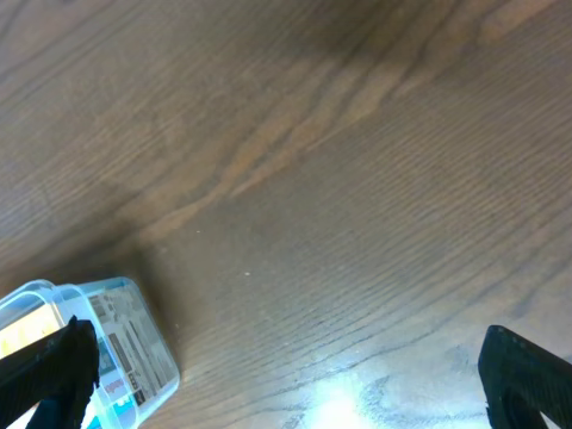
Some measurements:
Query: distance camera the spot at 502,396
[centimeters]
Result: Looks like 9 centimeters.
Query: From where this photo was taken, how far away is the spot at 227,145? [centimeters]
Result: The depth is 32 centimeters.
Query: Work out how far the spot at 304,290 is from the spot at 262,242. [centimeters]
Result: Straight line: 5 centimeters.
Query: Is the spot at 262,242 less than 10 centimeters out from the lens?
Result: Nope
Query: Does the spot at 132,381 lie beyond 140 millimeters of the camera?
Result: Yep
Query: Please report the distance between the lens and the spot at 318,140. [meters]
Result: I'd estimate 0.30 meters.
